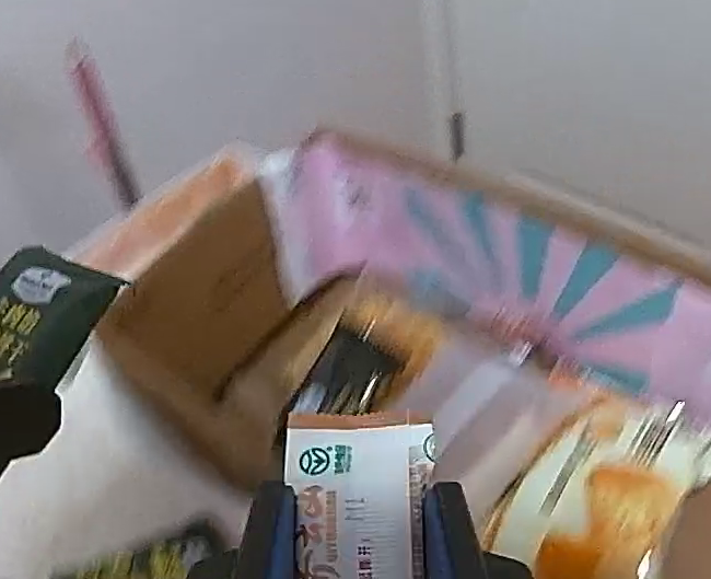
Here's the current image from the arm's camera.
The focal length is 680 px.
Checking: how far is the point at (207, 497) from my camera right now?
0.329 meters
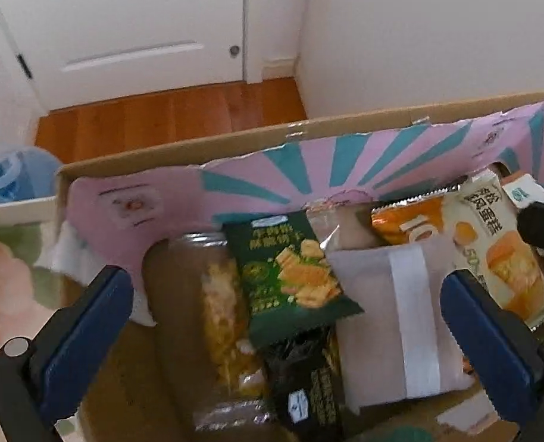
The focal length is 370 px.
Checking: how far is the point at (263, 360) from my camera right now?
0.176 meters
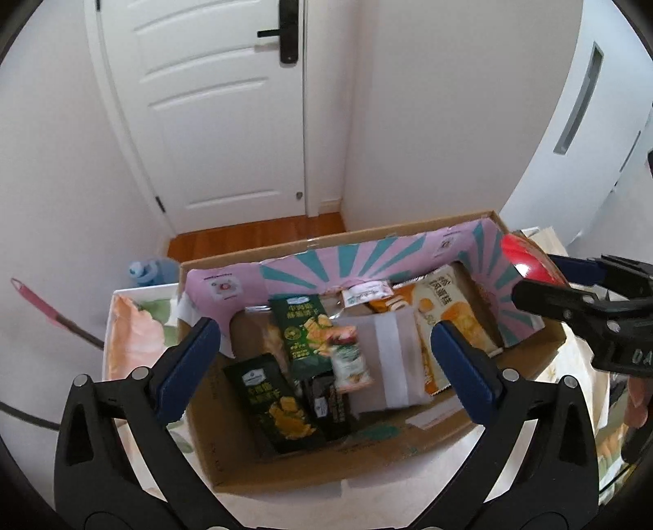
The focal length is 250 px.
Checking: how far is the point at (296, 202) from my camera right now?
1.256 meters
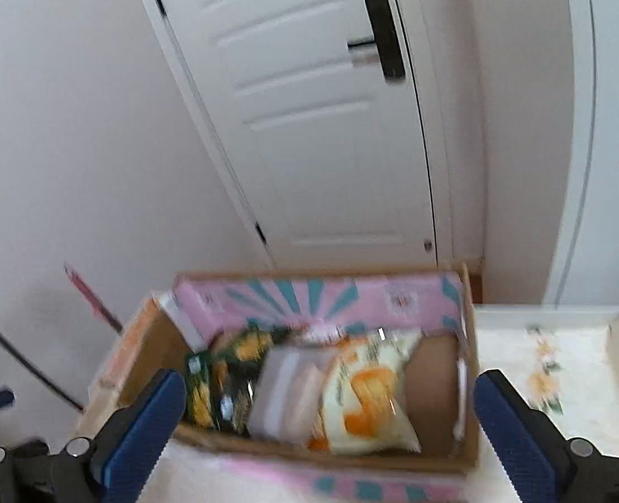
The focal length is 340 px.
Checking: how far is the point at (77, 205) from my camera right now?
0.803 meters
